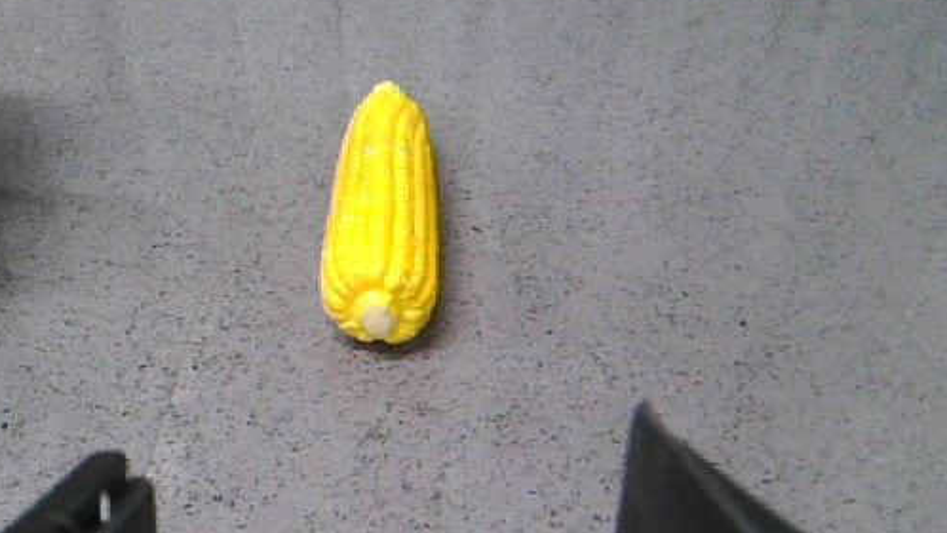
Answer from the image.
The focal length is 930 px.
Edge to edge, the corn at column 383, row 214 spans 5 cm.
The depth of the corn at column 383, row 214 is 39 cm.
